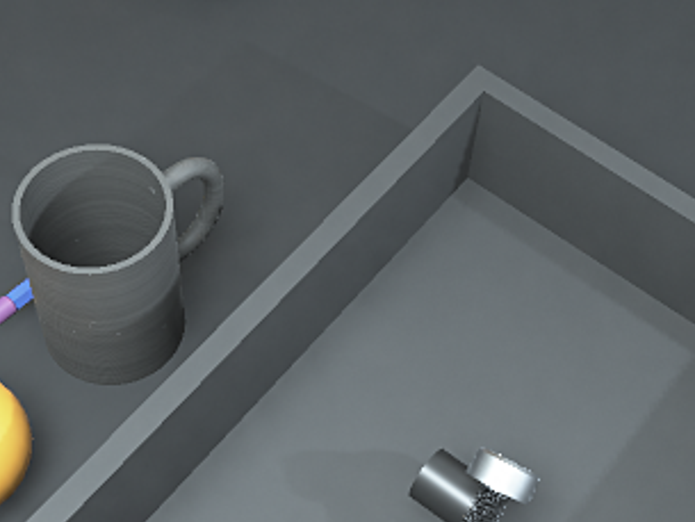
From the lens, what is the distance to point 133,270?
2.042 feet

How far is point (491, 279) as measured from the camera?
2.415ft

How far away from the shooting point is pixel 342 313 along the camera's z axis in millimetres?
721

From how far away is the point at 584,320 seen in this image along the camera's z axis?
0.725 meters

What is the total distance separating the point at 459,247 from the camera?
0.746 meters
